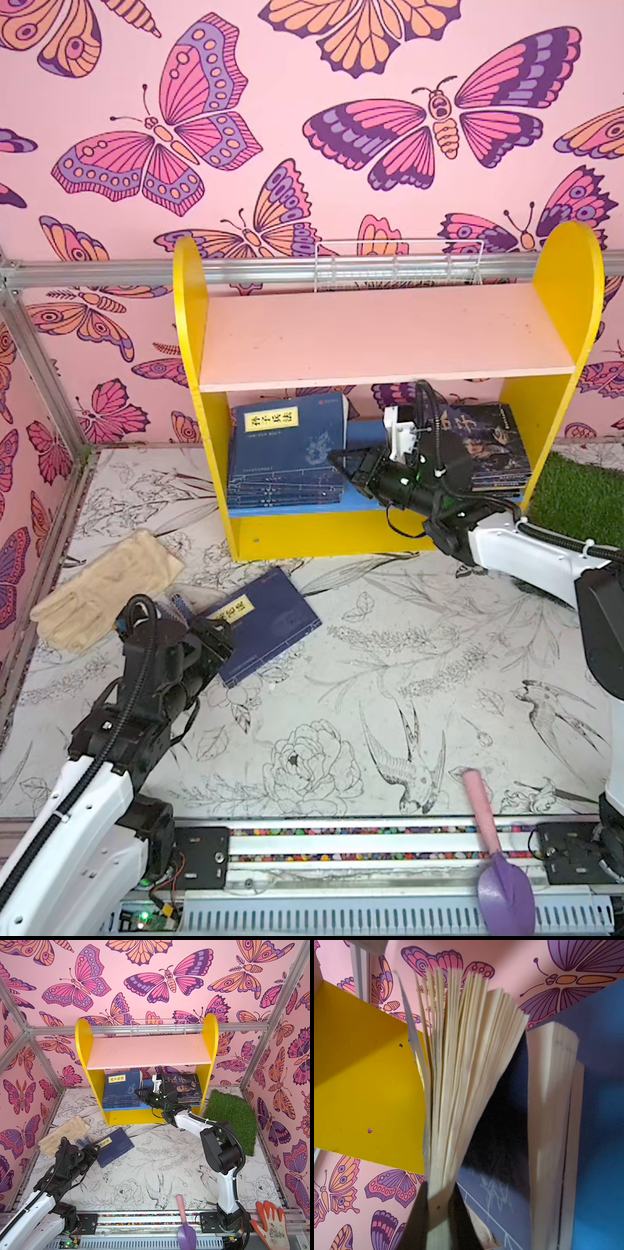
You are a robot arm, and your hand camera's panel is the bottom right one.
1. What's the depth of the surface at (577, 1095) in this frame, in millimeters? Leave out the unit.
145
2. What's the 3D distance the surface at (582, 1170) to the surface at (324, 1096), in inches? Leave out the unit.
10.7
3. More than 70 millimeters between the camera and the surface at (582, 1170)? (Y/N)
Y
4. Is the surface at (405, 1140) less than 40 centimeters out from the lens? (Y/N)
Y
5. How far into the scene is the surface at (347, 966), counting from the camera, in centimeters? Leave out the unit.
34.9
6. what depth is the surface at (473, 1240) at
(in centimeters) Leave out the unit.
6.1
